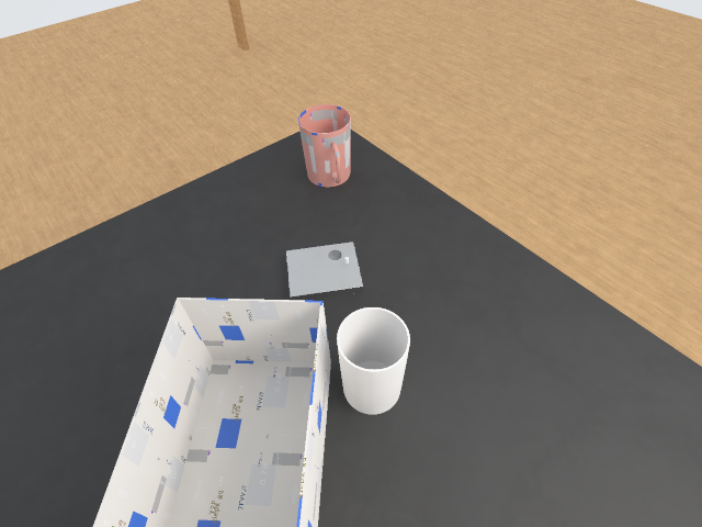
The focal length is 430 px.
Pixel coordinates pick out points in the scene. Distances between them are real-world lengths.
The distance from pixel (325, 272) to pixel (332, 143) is 25 cm.
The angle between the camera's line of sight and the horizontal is 50°.
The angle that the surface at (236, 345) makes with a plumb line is 0°.
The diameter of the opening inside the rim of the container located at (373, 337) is 8 cm.
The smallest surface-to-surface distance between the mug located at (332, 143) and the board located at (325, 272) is 14 cm.
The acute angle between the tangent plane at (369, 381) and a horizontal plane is 89°.
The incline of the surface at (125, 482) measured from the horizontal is 90°.
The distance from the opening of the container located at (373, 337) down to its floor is 13 cm.
